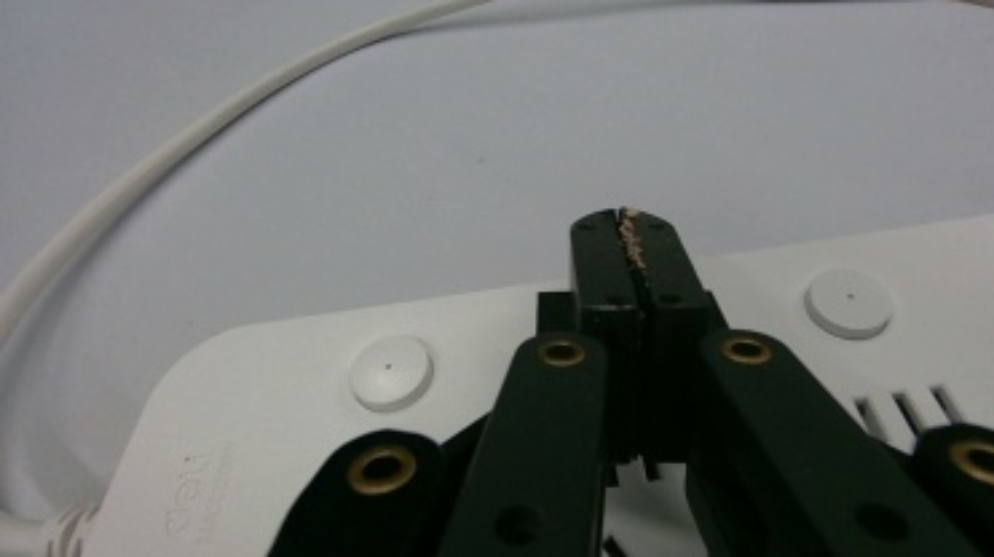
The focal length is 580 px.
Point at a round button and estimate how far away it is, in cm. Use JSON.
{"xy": [845, 298], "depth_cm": 10.3}
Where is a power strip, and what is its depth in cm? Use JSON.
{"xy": [960, 320], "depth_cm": 9.9}
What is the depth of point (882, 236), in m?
0.11
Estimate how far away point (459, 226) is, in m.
0.17
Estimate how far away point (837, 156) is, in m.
0.18
